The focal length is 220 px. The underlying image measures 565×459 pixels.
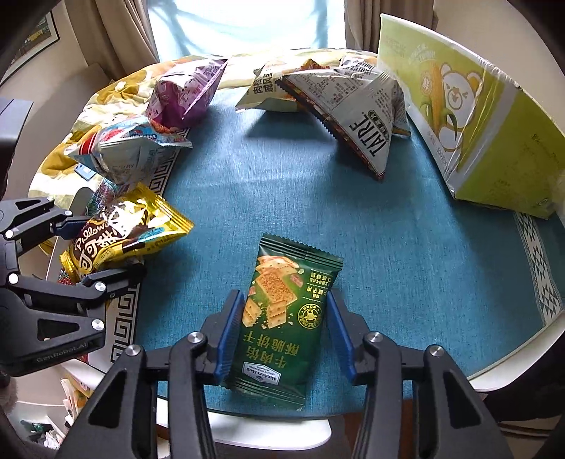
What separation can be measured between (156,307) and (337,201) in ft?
0.516

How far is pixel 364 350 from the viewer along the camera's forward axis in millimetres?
71

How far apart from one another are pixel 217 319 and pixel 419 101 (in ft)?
0.880

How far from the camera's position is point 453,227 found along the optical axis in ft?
0.452

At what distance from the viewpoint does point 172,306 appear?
13.4cm

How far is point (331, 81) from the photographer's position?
129mm

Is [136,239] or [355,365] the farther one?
[136,239]

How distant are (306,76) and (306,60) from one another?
0.096 metres

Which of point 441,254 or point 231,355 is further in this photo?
point 441,254

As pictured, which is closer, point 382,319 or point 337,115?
point 382,319

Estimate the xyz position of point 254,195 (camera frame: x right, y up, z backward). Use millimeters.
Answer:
(-23, 36, -168)

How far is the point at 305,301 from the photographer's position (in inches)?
4.20

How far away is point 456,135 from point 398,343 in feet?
0.543

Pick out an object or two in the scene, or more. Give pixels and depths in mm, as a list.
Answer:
- green cracker pack [283, 318]: 103 mm

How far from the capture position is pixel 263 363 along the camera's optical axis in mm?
95

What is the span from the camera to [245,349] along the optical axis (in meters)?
0.098

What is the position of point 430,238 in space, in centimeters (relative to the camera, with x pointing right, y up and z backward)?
(11.0, 0.2, -13.6)

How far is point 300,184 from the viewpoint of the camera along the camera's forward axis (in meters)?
0.168
